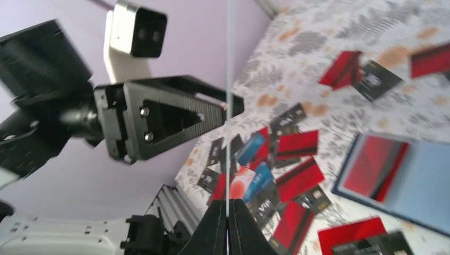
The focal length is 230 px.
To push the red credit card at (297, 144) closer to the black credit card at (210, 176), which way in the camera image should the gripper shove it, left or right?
left
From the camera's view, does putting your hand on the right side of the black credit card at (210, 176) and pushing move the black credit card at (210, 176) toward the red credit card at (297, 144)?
no
